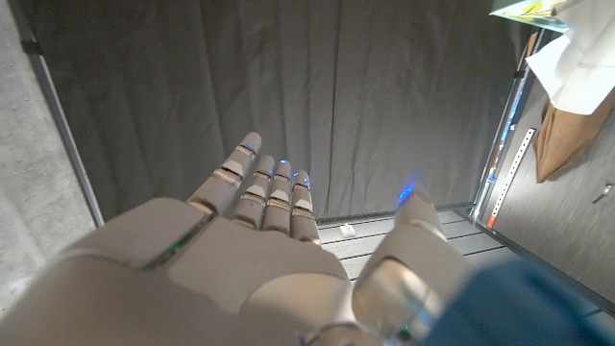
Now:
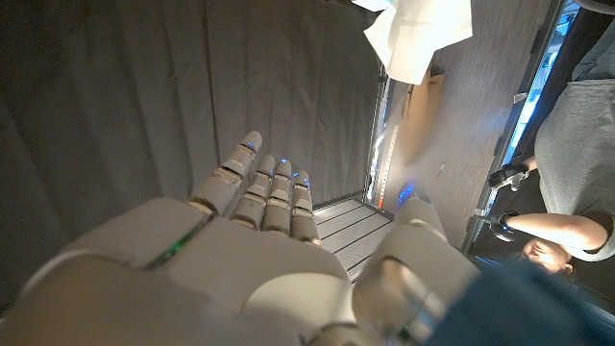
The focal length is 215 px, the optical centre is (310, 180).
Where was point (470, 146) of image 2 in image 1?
out of view
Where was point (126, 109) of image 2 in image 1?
[275, 111]
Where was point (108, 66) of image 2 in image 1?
[269, 80]
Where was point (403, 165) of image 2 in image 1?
[534, 180]
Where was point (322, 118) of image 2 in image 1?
[434, 120]
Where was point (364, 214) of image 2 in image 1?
[465, 231]
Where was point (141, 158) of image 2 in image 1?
[279, 148]
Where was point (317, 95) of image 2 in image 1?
[432, 96]
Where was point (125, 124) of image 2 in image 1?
[273, 122]
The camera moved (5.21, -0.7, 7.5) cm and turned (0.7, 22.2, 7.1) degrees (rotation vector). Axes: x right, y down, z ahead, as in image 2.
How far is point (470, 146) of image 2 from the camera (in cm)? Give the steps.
Match in image 1: out of view, so can't triangulate
Depth by eye ≈ 165.3 cm
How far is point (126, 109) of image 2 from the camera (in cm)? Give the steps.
Match in image 1: (275, 111)
Lens distortion: small
Without the rotation = (275, 111) rotated by (-0.7, -22.2, -7.1) degrees = (169, 114)
Parallax in x = 169 - 126 = 43 px
Pixels from centre = 169 - 310 = -141 px
Depth = (focal length · move right - pixels from centre · move ahead) / parallax = (215 · 5.21 - (-141) · 7.5) / 43 = (1120.15 - (-1057.5)) / 43 = 2177.65 / 43 = 50.6 cm
